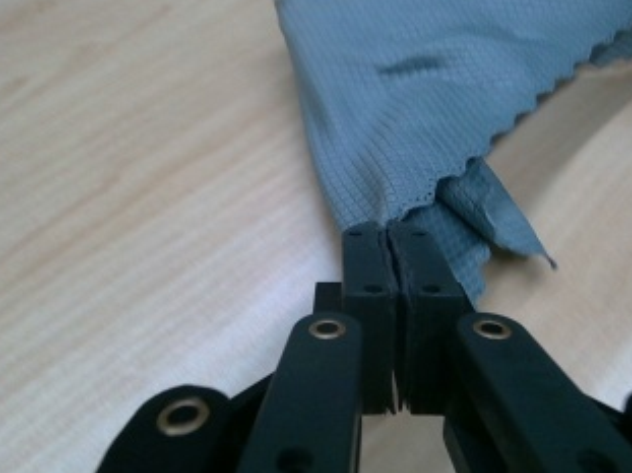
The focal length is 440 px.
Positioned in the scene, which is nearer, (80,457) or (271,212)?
(80,457)

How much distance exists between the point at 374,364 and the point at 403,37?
5.89 inches

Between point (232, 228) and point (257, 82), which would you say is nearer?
point (232, 228)

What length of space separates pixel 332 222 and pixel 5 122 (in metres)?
0.16

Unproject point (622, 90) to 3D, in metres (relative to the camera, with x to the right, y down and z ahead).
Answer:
(0.133, -0.064, 0.183)

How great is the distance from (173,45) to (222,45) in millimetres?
26

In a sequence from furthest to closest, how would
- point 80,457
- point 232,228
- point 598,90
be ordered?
point 598,90 > point 232,228 > point 80,457

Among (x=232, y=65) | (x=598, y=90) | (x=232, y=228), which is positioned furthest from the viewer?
(x=232, y=65)

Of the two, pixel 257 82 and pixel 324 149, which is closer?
pixel 324 149

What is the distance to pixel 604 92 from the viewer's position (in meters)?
0.18

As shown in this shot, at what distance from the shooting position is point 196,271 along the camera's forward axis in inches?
6.09

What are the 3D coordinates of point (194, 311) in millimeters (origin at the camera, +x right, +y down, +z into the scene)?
(-39, 25, 146)

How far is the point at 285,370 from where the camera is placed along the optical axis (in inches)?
2.51

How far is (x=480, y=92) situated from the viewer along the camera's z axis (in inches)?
6.57

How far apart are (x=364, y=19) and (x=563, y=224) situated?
0.378 feet

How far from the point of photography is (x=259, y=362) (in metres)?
0.14

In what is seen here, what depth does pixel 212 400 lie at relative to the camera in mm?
62

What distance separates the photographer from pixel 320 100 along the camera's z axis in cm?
16.9

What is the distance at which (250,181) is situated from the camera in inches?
6.86

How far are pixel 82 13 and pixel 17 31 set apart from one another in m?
0.04

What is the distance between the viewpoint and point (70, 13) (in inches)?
10.13

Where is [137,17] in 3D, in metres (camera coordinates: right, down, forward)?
(-0.099, -0.122, 0.249)

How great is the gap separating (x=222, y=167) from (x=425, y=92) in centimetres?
8.5
